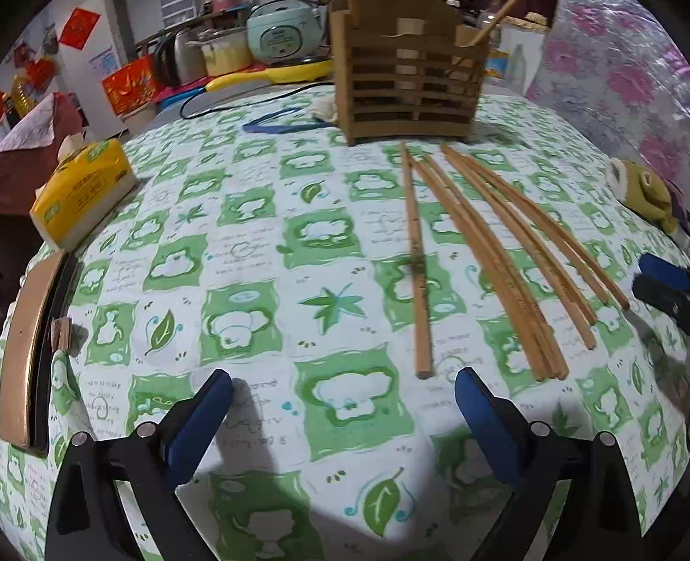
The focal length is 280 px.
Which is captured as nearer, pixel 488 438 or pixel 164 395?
pixel 488 438

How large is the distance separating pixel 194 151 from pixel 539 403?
37.7cm

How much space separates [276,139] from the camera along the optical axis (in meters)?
0.256

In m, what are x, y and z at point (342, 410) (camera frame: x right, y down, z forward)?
(-0.001, 0.054, 0.106)

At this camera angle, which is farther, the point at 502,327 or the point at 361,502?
the point at 502,327

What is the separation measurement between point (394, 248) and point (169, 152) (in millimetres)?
309

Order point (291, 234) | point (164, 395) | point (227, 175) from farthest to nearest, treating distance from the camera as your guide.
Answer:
1. point (227, 175)
2. point (291, 234)
3. point (164, 395)

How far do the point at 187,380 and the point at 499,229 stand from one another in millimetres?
214

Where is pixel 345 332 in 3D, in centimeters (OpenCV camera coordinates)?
(0.0, 2.4, 12.9)

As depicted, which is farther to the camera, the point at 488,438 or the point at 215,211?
the point at 215,211

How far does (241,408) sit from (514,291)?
0.156 meters

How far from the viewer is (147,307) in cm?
13.6

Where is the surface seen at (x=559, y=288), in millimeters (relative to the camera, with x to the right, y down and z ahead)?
(139, 3, 140)

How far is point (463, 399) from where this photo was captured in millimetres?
97

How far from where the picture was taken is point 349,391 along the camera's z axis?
4.37 inches

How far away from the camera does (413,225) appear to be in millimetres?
174

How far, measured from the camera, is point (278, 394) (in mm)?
110

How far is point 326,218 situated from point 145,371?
0.470 ft

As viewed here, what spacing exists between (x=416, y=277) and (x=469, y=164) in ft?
0.509

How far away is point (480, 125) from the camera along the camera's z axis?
0.299 meters

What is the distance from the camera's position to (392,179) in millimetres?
207

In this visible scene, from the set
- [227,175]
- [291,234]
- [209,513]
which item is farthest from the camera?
[227,175]

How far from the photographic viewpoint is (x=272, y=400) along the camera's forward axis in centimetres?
10.8
